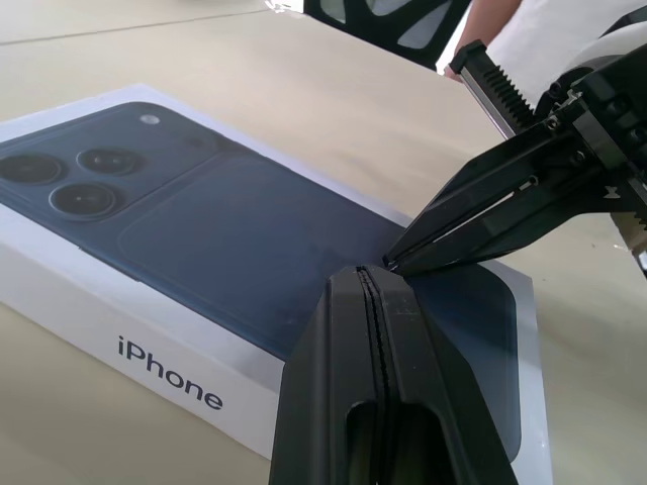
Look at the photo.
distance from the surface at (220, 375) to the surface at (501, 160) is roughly 4 in
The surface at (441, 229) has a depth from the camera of 5 in.
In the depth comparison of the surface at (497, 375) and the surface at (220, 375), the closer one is the surface at (220, 375).
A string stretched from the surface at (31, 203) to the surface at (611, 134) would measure 7 in.
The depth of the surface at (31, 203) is 4 in.
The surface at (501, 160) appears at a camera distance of 5 in.
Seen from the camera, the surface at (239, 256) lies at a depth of 5 in.
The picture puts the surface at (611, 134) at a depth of 5 in.
